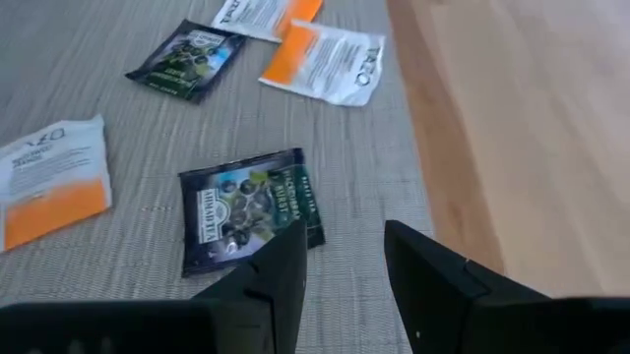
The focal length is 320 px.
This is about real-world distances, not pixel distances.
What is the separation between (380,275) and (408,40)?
7.35 inches

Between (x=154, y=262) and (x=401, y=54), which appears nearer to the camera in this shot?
(x=154, y=262)

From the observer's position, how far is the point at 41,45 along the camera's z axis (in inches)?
10.31

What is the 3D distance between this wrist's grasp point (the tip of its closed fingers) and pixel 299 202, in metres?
0.08

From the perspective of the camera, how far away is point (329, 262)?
0.17 metres

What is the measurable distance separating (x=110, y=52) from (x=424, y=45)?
0.822ft

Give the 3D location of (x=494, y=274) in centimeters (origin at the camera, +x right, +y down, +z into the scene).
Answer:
(3.7, 2.1, 6.7)

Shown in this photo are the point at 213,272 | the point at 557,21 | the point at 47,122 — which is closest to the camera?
the point at 213,272

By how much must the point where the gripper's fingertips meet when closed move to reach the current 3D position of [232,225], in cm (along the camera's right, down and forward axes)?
(-5.9, 0.8, 6.9)

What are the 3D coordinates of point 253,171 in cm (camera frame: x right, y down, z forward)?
(-4.1, -0.4, 19.6)

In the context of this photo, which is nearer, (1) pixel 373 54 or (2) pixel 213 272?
(2) pixel 213 272

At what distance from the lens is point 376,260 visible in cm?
16.9

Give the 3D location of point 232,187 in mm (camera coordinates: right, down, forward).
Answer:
(-52, 6, 190)

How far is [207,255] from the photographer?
17.0 centimetres

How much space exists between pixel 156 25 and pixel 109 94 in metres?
0.08

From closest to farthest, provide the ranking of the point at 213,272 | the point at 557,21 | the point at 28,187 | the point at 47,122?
the point at 213,272 < the point at 28,187 < the point at 47,122 < the point at 557,21

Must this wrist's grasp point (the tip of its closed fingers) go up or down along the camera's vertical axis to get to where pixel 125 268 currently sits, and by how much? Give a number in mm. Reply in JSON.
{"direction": "down", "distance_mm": 30}

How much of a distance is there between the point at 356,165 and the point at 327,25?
138 millimetres

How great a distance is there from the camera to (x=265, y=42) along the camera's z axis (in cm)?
25.5

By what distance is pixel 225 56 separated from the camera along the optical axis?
0.25m

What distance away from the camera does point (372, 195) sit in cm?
18.8

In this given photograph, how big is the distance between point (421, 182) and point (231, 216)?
0.370 feet

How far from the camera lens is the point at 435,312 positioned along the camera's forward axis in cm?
7.1

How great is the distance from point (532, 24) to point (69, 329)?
334mm

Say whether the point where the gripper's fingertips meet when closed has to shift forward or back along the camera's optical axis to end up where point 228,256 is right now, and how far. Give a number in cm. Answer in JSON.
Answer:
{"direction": "forward", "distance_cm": 6.1}

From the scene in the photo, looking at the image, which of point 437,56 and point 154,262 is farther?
point 437,56

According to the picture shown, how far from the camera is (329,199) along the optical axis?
0.19 metres
